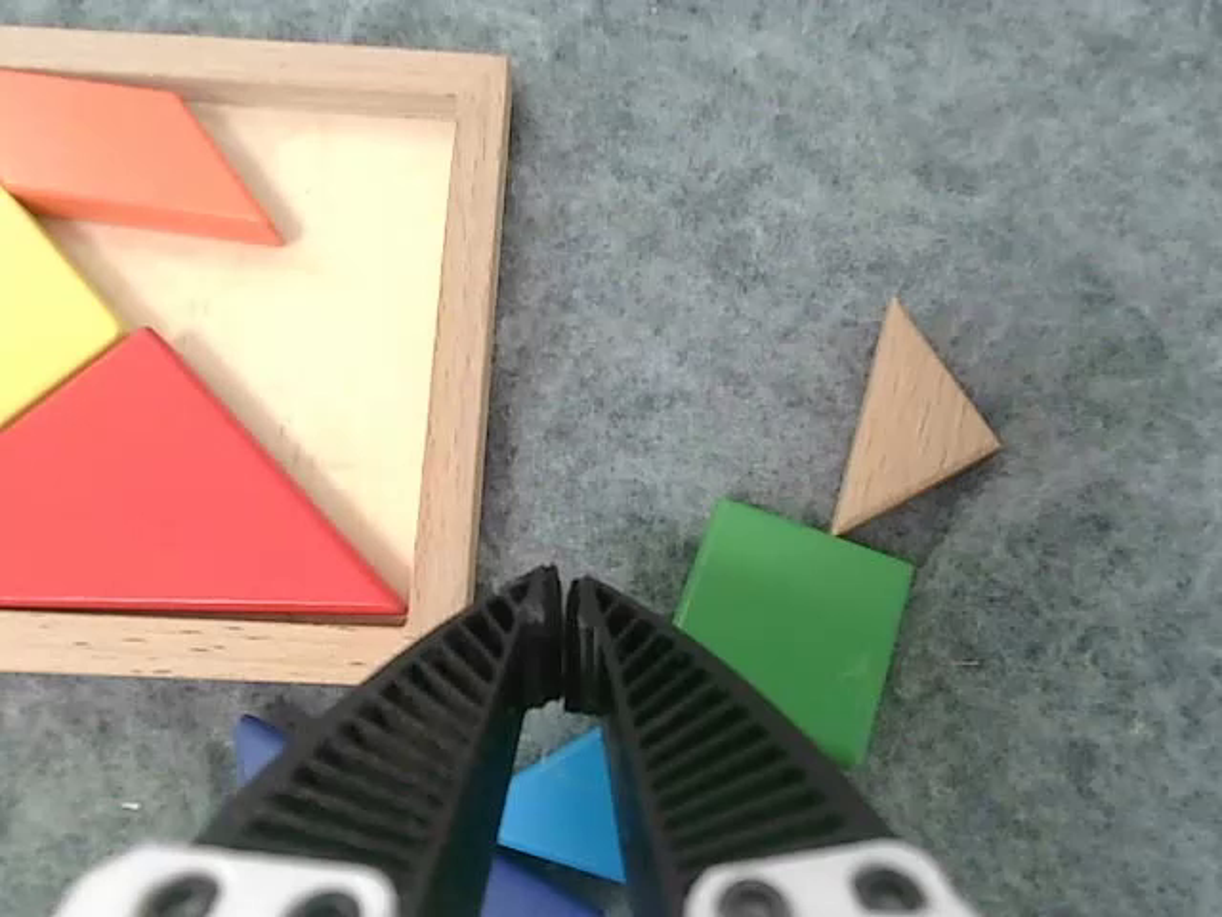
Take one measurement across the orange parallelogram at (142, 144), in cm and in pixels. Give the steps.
True size: about 2.7 cm
Edges: (131, 226), (150, 88)
Size in the image = sqrt((150 - 131)^2 + (226 - 88)^2) = 139 px
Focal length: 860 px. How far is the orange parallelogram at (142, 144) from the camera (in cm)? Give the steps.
Depth = focal length * true size / size in the image = 860 * 2.7 / 139 = 16.7 cm
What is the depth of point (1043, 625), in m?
0.157
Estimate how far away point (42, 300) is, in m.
0.155
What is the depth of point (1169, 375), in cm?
16.9
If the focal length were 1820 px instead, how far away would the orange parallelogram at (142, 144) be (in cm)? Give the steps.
Depth = focal length * true size / size in the image = 1820 * 2.7 / 139 = 35.4 cm
